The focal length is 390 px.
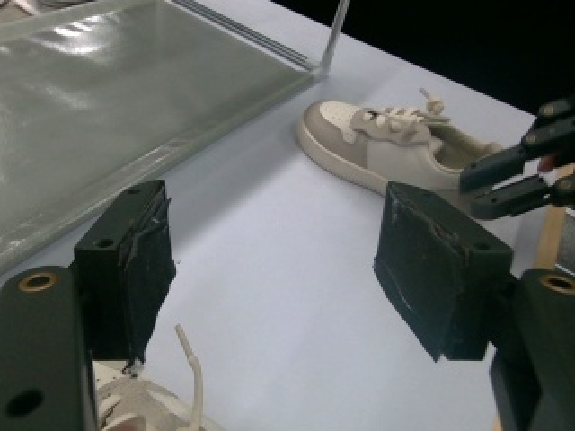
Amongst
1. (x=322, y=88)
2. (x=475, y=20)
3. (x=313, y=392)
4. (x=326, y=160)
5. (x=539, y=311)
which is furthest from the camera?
(x=475, y=20)

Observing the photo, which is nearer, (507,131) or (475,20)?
(507,131)

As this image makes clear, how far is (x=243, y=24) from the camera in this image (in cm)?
48.9

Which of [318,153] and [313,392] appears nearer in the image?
[313,392]

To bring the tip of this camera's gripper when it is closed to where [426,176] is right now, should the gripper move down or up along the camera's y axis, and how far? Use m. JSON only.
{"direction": "up", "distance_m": 0.036}

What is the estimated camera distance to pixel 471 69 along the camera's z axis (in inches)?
25.58

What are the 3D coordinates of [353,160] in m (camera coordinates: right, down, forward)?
(0.052, -0.045, 0.323)

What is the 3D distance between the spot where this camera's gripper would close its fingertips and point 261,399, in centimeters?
12.7

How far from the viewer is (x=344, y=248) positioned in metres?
0.284

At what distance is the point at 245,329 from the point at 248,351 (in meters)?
0.013

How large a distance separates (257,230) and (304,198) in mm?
53

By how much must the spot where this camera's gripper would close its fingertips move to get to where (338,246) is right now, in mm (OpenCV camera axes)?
(37, 15, 171)

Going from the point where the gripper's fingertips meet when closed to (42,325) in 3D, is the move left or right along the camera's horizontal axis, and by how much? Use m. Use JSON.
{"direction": "left", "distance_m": 0.038}

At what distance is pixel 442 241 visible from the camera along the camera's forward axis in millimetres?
84

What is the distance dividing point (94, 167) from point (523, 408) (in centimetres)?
28.8

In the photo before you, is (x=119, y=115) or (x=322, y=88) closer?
(x=119, y=115)

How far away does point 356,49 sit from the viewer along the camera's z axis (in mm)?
511

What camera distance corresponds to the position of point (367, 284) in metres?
0.268

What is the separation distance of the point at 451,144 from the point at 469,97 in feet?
0.686

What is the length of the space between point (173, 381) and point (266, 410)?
51mm

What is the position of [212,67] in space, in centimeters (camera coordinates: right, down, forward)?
(-7.9, -15.7, 40.6)

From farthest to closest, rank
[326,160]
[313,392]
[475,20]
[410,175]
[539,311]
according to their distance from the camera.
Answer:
[475,20] > [326,160] > [410,175] > [313,392] > [539,311]

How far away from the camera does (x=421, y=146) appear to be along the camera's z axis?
0.294m

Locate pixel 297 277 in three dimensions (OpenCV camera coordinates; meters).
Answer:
(0.006, 0.041, 0.259)

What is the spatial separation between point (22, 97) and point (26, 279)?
321 mm

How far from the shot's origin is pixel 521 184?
0.243 metres

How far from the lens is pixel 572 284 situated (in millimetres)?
74
